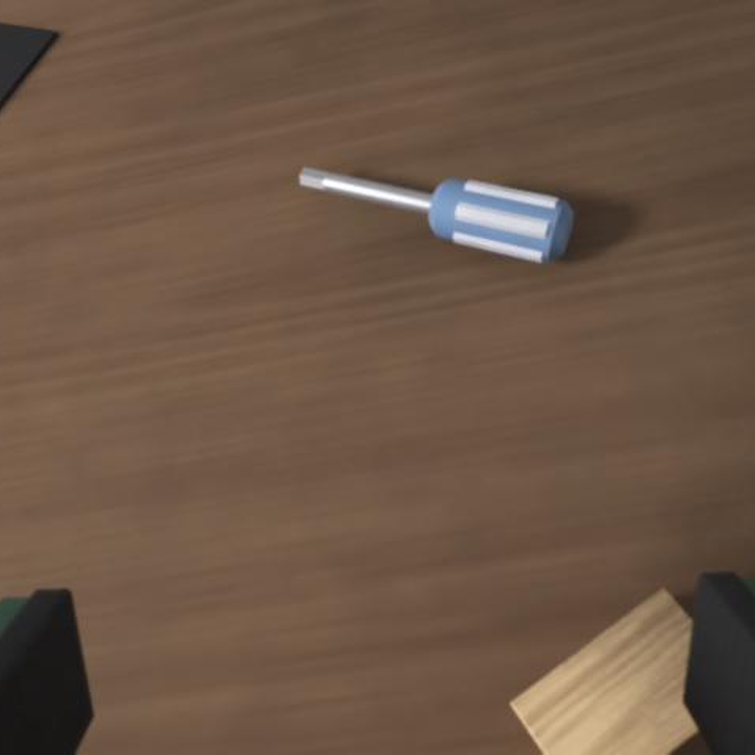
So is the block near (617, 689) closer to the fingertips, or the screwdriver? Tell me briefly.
Looks like the block.
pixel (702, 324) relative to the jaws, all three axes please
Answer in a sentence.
The fingertips need to go 96 mm right, 23 mm up and 114 mm forward.
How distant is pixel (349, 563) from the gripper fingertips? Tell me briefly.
90 mm in a straight line.
